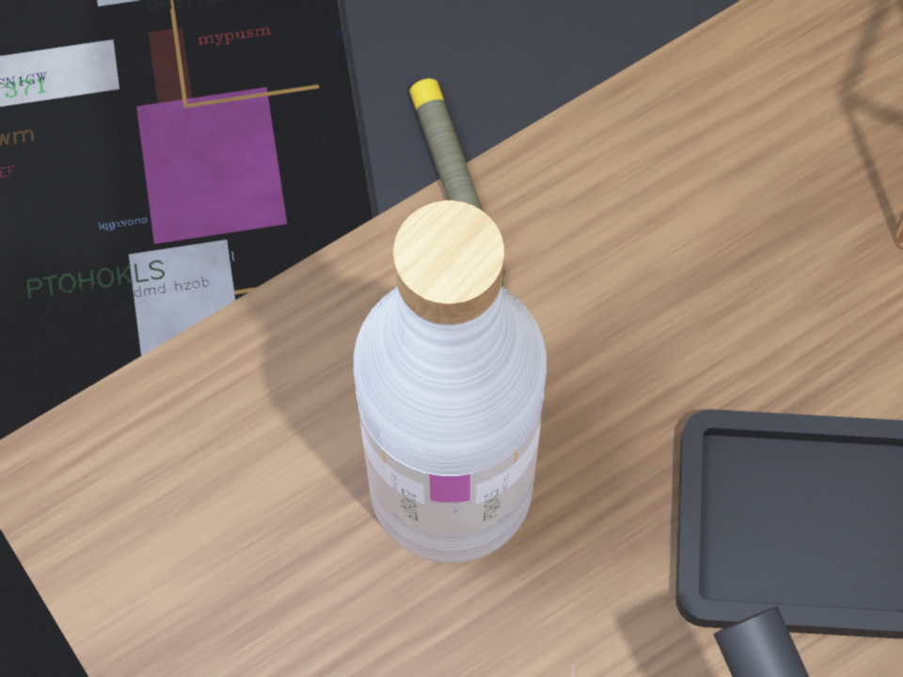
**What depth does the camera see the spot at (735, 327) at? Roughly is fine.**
around 86 centimeters

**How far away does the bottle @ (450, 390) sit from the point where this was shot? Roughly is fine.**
around 67 centimeters

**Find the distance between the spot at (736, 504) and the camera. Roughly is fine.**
around 83 centimeters

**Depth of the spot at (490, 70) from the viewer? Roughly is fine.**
around 89 centimeters

